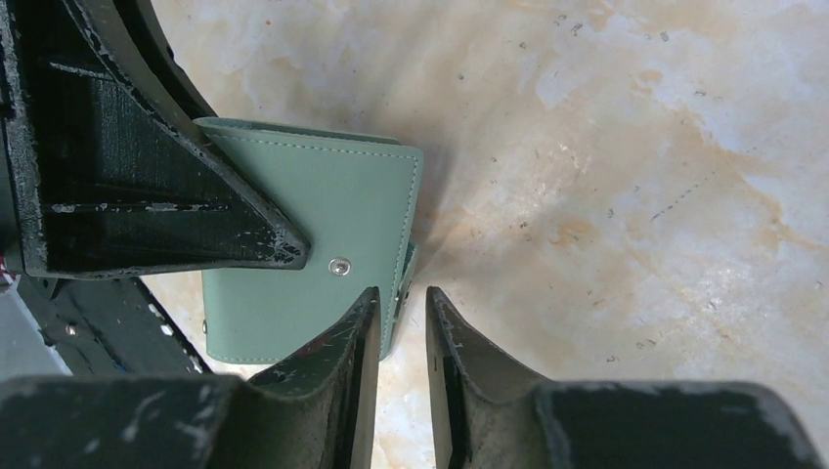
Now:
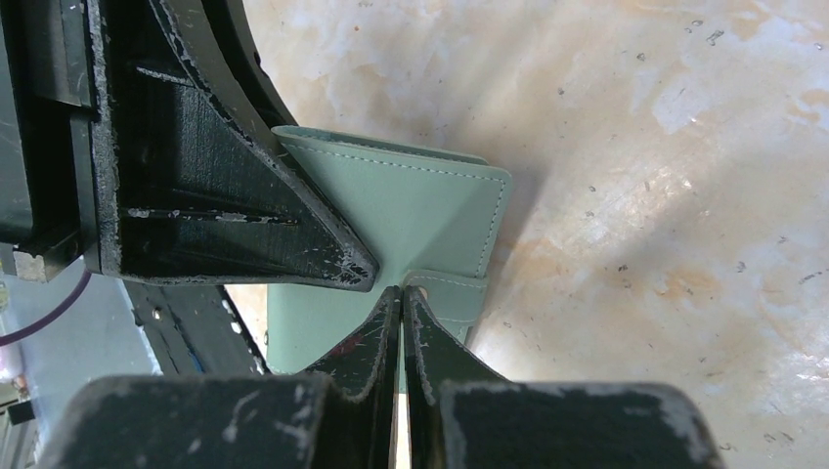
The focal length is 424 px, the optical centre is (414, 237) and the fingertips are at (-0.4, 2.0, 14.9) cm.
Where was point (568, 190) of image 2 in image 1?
[474, 162]
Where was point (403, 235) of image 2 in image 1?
[330, 214]
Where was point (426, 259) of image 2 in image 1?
[353, 234]
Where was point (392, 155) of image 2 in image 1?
[313, 140]
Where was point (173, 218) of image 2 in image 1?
[101, 211]
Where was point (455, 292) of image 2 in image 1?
[383, 263]
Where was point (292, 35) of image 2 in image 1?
[201, 29]
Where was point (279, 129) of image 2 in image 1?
[201, 120]
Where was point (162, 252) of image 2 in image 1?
[90, 248]
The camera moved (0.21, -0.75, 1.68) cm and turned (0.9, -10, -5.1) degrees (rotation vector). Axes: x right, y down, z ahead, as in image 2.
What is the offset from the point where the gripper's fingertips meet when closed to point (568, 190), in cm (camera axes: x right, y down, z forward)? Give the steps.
In image 1: (474, 162)
Lens distortion: small
With the camera's turn undone = (474, 162) rotated by (-0.9, 10, 5.1) degrees = (558, 175)
Parallax in y = 175 - 190 = -15 px
Pixels from centre = 175 - 237 = -62 px
Depth = (focal length * move down - pixels from centre * move ahead) / parallax = (424 * (-0.75) - (-62) * 1.68) / (-15) = (-318 - (-104.16)) / (-15) = -213.84 / (-15) = 14.3 cm
Right of the camera = (x - centre x) * depth / focal length = (568 - 414) * 14.3 / 424 = 5.2 cm
Down from the camera = (y - centre y) * depth / focal length = (190 - 237) * 14.3 / 424 = -1.6 cm
From the fingertips = (right, down, depth) - fingertips = (5.2, -1.6, 14.3) - (-0.4, 2.0, 14.9) = (5.6, -3.6, -0.6) cm
Would the fingertips close on that exact spot? no
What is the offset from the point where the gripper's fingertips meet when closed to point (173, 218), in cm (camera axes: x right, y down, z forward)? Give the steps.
In image 1: (101, 211)
Lens distortion: small
With the camera's turn undone = (101, 211) rotated by (-0.9, 10, 5.1) degrees = (206, 198)
Parallax in x = 206 - 173 = 33 px
Pixels from centre = 206 - 414 = -208 px
Depth = (focal length * move right - pixels from centre * move ahead) / parallax = (424 * 0.21 - (-208) * 1.68) / 33 = (89.04 - (-349.44)) / 33 = 438.48 / 33 = 13.3 cm
Right of the camera = (x - centre x) * depth / focal length = (173 - 414) * 13.3 / 424 = -7.6 cm
Down from the camera = (y - centre y) * depth / focal length = (218 - 237) * 13.3 / 424 = -0.6 cm
From the fingertips = (right, down, depth) - fingertips = (-7.6, -0.6, 13.3) - (-0.4, 2.0, 14.9) = (-7.2, -2.6, -1.6) cm
Would the fingertips close on that exact spot? no
